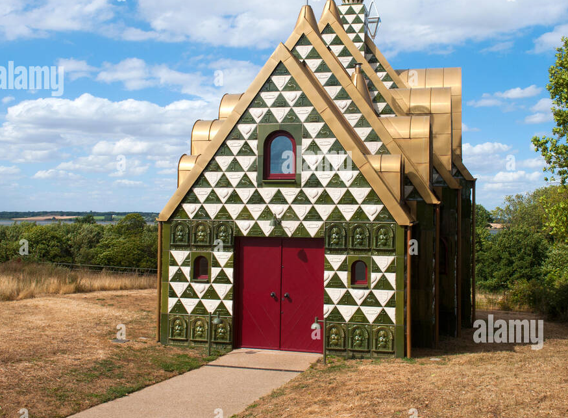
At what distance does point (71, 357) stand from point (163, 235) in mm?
3741

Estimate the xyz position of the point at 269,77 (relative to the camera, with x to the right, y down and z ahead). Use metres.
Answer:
(-0.37, -3.31, 13.88)

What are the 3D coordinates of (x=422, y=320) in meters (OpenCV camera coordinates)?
(3.64, 2.91, 14.39)

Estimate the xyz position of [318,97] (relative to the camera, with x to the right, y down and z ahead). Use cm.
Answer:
(85, -273, 1345)

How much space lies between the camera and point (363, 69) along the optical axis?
18.2 metres

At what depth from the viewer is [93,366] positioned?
39.1 feet

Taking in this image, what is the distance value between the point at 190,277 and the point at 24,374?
4.48 m

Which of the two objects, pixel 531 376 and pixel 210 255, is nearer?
pixel 531 376

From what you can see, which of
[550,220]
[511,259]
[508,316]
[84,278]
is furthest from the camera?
[511,259]

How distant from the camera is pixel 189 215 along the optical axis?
1444 cm

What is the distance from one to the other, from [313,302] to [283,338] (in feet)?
3.96

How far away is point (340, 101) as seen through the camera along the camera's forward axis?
1525cm

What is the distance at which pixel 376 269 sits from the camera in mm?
12805

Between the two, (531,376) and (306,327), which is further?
(306,327)

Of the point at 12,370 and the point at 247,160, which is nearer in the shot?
the point at 12,370

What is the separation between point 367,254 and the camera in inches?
507

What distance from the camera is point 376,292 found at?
505 inches

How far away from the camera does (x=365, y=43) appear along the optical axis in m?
19.9

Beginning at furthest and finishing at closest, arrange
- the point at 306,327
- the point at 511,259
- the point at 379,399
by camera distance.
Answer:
the point at 511,259
the point at 306,327
the point at 379,399

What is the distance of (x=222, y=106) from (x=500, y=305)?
16369 millimetres

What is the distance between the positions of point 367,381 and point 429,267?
16.1 feet

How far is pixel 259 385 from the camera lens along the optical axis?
10864 millimetres

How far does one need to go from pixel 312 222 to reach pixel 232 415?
5.42 m
